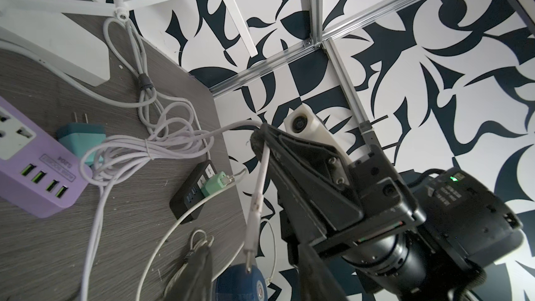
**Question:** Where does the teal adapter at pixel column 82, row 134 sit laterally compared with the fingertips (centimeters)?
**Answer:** Close to 19.2 cm to the left.

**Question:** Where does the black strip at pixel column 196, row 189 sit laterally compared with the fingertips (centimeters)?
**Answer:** Close to 10.8 cm to the left.

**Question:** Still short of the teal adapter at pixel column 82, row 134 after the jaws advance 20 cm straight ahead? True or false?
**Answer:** false

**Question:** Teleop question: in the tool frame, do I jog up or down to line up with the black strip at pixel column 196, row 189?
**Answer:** Move the gripper down.

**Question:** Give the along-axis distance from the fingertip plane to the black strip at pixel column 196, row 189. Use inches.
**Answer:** Around 10.5 in to go.

